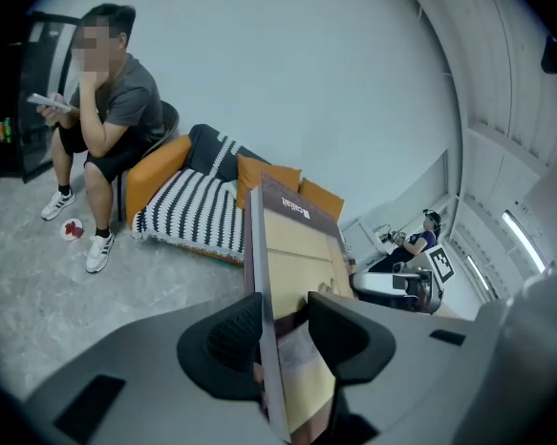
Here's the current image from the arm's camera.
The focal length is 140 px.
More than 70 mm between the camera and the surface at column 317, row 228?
yep
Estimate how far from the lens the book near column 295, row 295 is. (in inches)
Depth: 4.3 in.
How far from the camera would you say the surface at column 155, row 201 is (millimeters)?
Its depth is about 608 mm.
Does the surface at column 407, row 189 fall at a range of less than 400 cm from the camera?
yep
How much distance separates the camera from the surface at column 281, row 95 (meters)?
Roughly 0.834 m.
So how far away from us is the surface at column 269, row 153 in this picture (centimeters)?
112.7 cm, roughly.
